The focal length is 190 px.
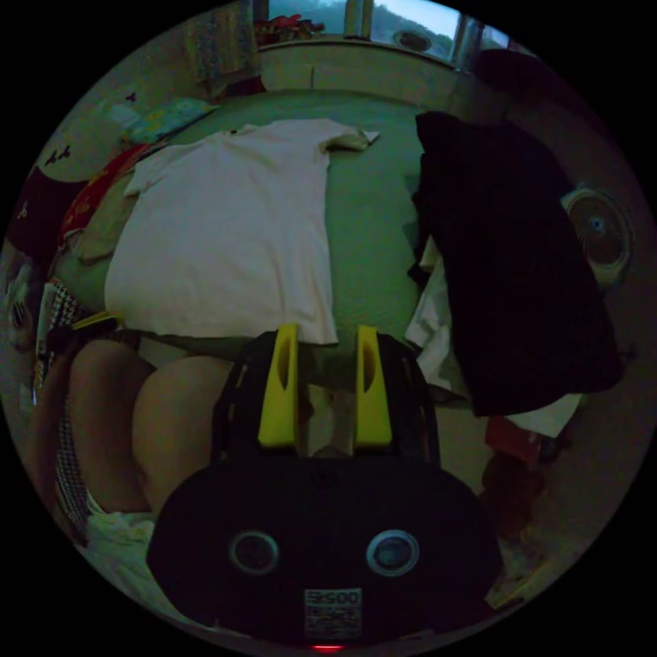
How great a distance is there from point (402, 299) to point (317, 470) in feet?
1.016

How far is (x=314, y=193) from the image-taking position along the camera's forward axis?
1.135 feet

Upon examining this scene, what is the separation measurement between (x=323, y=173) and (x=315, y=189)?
0.071m

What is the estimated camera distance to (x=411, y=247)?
1.080 feet

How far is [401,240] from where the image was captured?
0.333 metres

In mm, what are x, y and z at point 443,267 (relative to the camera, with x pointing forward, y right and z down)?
(271, 185, -112)

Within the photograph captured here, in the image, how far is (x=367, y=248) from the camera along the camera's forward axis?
0.330 metres

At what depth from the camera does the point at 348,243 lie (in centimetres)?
33.3

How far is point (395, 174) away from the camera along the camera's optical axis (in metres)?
0.380

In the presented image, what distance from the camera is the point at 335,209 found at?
1.146ft

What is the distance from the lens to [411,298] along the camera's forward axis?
311 mm

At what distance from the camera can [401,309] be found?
0.308m

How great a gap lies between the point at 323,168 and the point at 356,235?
23.5 centimetres

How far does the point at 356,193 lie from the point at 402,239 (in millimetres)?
157

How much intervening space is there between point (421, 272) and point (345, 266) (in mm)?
138

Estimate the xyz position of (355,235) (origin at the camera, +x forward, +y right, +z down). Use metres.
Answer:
(0.336, 0.048, -0.190)

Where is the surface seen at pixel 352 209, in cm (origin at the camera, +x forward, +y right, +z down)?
(34.9, 4.7, -26.2)

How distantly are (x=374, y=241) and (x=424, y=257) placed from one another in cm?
9.9
